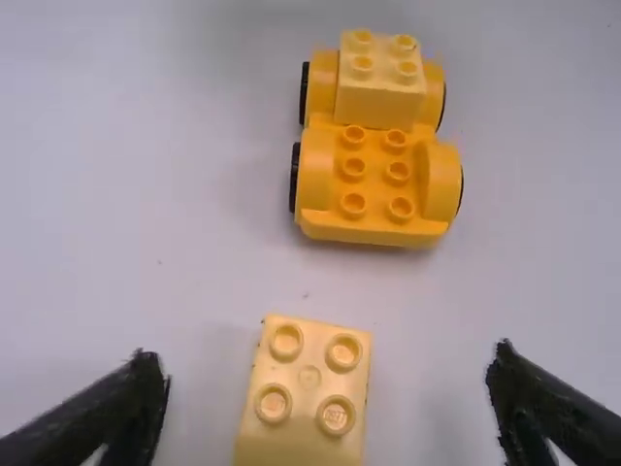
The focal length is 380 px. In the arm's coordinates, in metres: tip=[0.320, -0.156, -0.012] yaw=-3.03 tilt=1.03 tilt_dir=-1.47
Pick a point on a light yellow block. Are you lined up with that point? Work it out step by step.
Light yellow block: at (303, 419)
Spot straight below the gripper: (320, 381)
Error right in the picture ≈ -0.004 m
Error up in the picture ≈ -0.010 m
Picture right, in the arm's axes = (cos(yaw), sin(yaw)) = (cos(-3.03), sin(-3.03)) = (-0.994, -0.111)
Picture up, in the arm's axes = (-sin(yaw), cos(yaw)) = (0.111, -0.994)
Move = error right * picture right + error up * picture up = -0.004 * (-0.994, -0.111) + (-0.010) * (0.111, -0.994) = (0.003, 0.010) m
New position = tip + move = (0.320, -0.156) + (0.003, 0.010) = (0.323, -0.146) m
Length of the move = sqrt(0.003^2 + 0.010^2) = 0.010 m
Lined up (within 0.02 m)? 0.010 < 0.02, so yes
